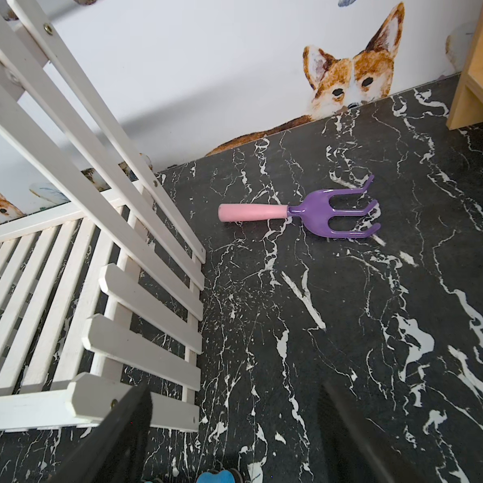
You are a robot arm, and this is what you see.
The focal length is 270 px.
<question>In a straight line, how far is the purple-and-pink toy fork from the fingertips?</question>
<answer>approximately 29.4cm</answer>
